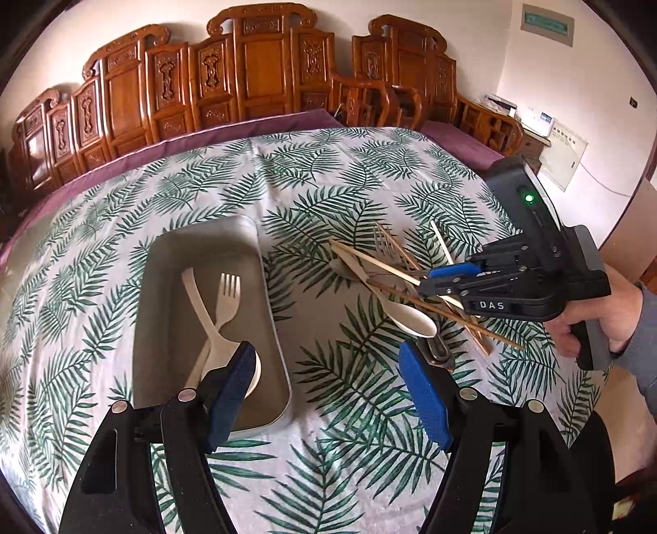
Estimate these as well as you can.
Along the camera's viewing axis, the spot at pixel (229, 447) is 16.1 cm out.
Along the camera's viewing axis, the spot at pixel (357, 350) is 22.7 cm out.
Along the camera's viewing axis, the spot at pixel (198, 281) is 25.8 cm out.
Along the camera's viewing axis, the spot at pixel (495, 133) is 97.9 cm out.
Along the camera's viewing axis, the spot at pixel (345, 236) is 32.2 cm out.
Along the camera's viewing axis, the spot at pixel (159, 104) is 76.6 cm out.
